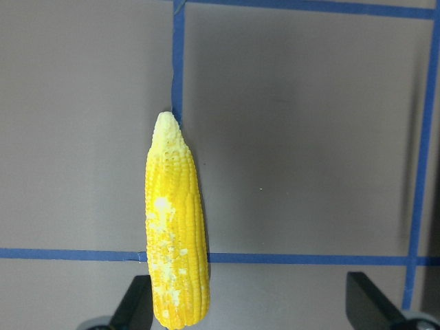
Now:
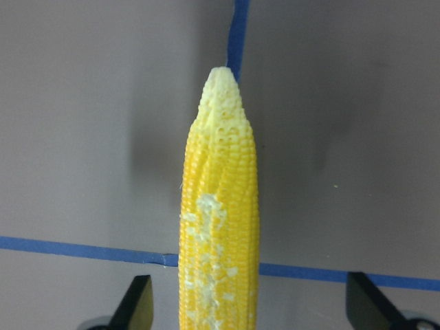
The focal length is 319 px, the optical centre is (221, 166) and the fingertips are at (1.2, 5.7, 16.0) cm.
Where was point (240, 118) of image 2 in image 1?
[180, 144]
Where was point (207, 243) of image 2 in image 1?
[164, 233]
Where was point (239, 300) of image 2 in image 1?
[191, 274]
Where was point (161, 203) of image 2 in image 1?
[133, 212]
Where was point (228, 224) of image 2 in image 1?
[177, 218]
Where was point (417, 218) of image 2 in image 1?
[324, 209]
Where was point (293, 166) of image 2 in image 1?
[227, 176]
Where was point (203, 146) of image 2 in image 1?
[155, 165]
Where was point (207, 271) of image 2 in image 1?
[165, 253]
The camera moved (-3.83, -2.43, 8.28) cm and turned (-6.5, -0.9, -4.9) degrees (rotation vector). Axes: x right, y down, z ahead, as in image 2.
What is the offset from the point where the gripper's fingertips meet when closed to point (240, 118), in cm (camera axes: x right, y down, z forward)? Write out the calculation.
Same point in image 1: (180, 144)
Lens distortion: small
Without the rotation = (180, 144) rotated by (6.5, 0.9, 4.9) degrees = (188, 104)
Parallax in x = 188 - 240 = -52 px
Pixels from centre = 188 - 221 = -33 px
Depth = (focal length * move right - pixels from centre * move ahead) / parallax = (319 * (-3.83) - (-33) * 8.28) / (-52) = (-1221.77 - (-273.24)) / (-52) = -948.53 / (-52) = 18.2 cm
Right of the camera = (x - centre x) * depth / focal length = (240 - 221) * 18.2 / 319 = 1.1 cm
Down from the camera = (y - centre y) * depth / focal length = (118 - 166) * 18.2 / 319 = -2.7 cm
From the fingertips = (right, down, depth) - fingertips = (1.1, -2.7, 18.2) - (1.2, 5.7, 16.0) = (-0.1, -8.4, 2.2) cm
Is that point where the fingertips would close? no
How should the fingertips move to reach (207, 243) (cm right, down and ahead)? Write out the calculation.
Same point in image 1: (164, 233)
Lens distortion: small
Without the rotation = (164, 233) rotated by (6.5, 0.9, 4.9) degrees = (166, 191)
Parallax in y = 191 - 243 = -52 px
Pixels from centre = 191 - 166 = 25 px
Depth = (focal length * move down - pixels from centre * move ahead) / parallax = (319 * (-2.43) - 25 * 8.28) / (-52) = (-775.17 - 207) / (-52) = -982.17 / (-52) = 18.9 cm
Right of the camera = (x - centre x) * depth / focal length = (207 - 221) * 18.9 / 319 = -0.8 cm
Down from the camera = (y - centre y) * depth / focal length = (243 - 166) * 18.9 / 319 = 4.6 cm
From the fingertips = (right, down, depth) - fingertips = (-0.8, 4.6, 18.9) - (1.2, 5.7, 16.0) = (-2.0, -1.1, 2.9) cm
Is that point where the fingertips would close? no
